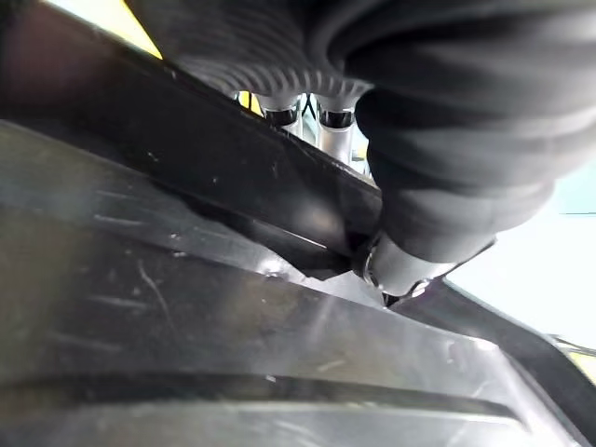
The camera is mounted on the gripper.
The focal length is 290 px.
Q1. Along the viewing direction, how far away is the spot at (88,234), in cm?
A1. Somewhere near 8.9 centimeters.

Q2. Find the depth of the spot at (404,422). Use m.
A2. Roughly 0.112 meters from the viewpoint.

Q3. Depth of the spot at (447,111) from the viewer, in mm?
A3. Somewhere near 62 millimeters.

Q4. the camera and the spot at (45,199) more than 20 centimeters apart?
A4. No

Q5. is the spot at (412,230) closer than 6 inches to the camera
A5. Yes

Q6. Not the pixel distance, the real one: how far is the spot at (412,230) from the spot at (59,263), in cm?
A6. My estimate is 10.1 centimeters.

